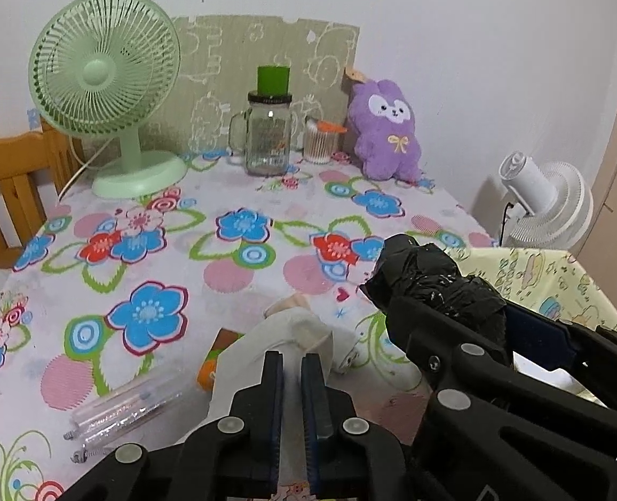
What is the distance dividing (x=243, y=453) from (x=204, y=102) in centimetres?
63.8

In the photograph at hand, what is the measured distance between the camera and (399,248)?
145 millimetres

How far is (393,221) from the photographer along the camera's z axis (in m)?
0.474

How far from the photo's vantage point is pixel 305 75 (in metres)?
0.590

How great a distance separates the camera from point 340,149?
0.700m

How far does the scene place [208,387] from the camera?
8.54 inches

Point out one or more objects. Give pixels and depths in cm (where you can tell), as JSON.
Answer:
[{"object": "clear plastic pouch", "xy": [125, 411]}, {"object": "bench", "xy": [231, 245], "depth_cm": 38.4}]

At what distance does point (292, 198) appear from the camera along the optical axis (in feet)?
1.621

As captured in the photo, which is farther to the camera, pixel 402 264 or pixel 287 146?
pixel 287 146

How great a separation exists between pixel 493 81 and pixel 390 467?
898 mm

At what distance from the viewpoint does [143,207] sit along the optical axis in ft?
1.440

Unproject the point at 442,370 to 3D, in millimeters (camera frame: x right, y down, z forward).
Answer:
(41, 36, 90)

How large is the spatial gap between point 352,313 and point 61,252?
0.368m

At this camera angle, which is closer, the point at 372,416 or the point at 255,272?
the point at 372,416

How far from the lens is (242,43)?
522 mm

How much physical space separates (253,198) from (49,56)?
0.372 m

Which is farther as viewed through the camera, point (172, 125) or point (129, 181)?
point (172, 125)

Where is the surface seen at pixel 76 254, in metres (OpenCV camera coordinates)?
(-0.291, 0.000, 0.341)
